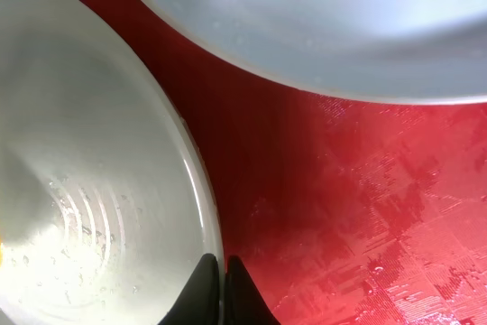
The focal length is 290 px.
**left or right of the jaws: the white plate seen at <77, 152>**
I'd say left.

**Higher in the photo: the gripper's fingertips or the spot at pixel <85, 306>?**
The gripper's fingertips are higher in the photo.

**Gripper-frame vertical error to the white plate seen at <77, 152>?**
Roughly 2.7 cm up.

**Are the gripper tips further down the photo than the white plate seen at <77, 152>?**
Yes.

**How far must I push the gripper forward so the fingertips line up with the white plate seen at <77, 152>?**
About 3.3 cm.

